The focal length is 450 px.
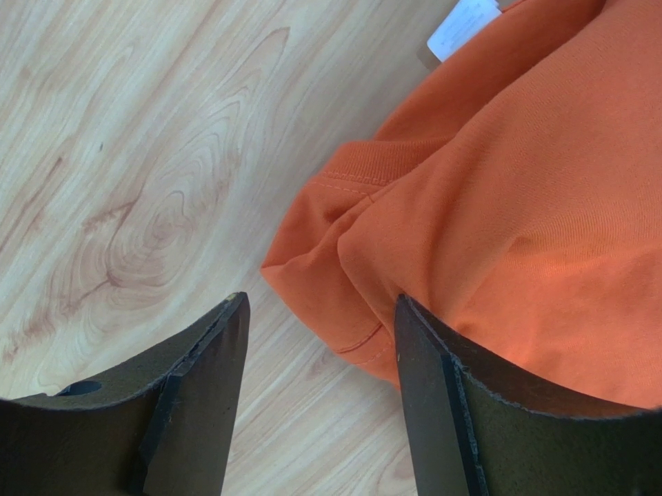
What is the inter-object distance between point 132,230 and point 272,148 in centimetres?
8.4

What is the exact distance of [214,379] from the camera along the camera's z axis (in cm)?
10.4

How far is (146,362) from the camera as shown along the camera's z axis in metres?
0.088

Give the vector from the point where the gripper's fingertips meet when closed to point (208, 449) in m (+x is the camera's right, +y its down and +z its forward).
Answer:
(-0.024, 0.024, -0.051)

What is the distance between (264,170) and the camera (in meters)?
0.206

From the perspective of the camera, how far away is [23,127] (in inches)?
8.79

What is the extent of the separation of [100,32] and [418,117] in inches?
6.09

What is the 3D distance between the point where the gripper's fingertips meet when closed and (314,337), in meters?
0.071

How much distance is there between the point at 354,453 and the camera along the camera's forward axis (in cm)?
22.2

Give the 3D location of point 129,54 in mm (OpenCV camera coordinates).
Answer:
(-94, -90, 207)

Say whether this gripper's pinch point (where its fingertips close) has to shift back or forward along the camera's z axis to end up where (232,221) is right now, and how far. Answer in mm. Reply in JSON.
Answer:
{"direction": "forward", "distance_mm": 64}

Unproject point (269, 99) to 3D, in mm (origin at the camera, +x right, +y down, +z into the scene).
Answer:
(-27, -66, 200)

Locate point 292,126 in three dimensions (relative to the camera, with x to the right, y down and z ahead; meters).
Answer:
(-0.018, -0.054, 0.200)

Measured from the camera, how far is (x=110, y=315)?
0.766 feet

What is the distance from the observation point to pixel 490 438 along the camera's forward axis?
6.6 centimetres

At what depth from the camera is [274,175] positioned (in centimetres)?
20.5

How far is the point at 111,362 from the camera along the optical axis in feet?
0.782

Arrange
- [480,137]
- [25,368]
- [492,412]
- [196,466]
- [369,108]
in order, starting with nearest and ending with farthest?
1. [492,412]
2. [196,466]
3. [480,137]
4. [369,108]
5. [25,368]

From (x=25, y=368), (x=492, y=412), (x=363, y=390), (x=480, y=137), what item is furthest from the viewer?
(x=25, y=368)

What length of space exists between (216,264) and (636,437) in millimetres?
196

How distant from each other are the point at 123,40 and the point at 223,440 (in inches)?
7.36

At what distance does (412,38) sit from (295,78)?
0.052m

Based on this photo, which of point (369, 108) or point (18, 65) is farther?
point (18, 65)

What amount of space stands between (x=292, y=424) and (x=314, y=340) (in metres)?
0.047

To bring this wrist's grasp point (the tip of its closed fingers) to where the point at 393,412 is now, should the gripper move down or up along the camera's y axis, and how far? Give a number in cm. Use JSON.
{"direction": "down", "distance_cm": 5.9}

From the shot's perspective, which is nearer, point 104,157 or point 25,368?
point 104,157
